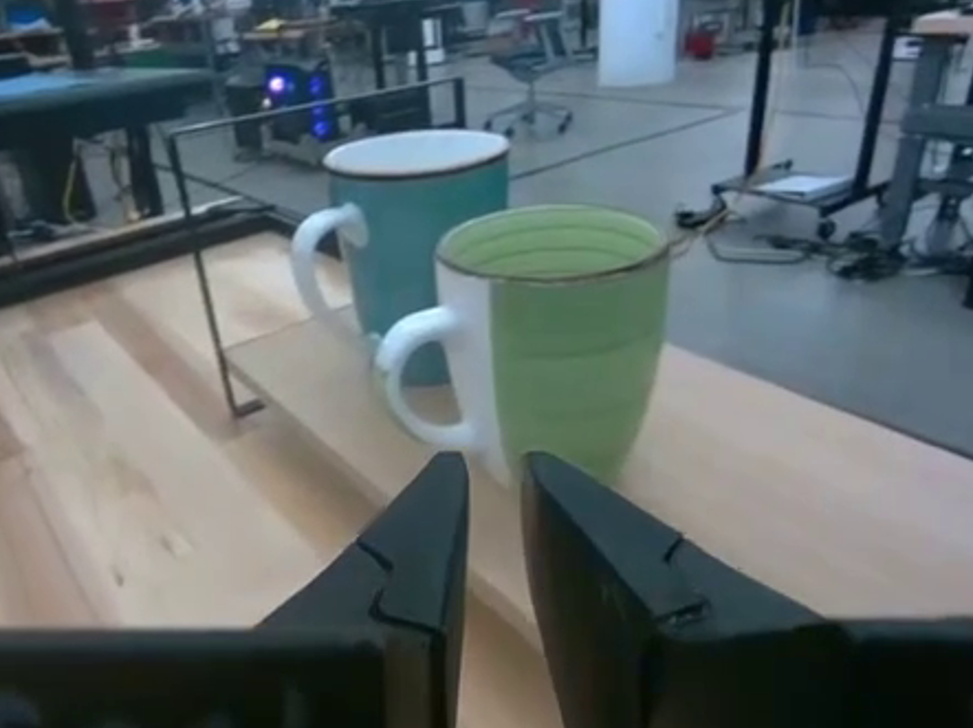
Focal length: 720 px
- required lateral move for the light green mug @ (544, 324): right
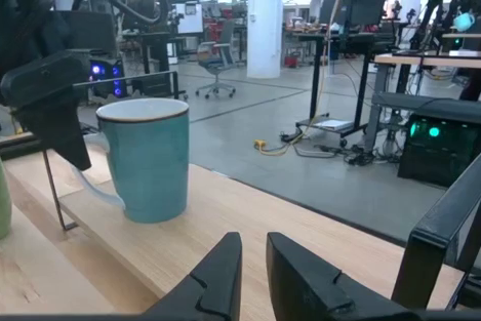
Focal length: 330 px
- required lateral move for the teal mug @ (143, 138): left
